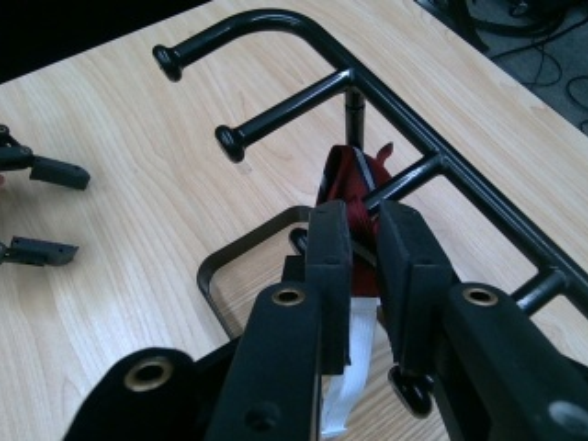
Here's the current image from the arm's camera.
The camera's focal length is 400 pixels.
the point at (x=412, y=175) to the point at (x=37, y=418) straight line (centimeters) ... 29.3
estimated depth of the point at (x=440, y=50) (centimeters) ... 40.1
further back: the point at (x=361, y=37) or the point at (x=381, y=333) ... point at (x=361, y=37)
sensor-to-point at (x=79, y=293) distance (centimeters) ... 31.3
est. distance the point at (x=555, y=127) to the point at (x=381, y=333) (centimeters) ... 25.2
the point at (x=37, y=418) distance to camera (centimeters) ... 27.3
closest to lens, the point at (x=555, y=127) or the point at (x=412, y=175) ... point at (x=412, y=175)
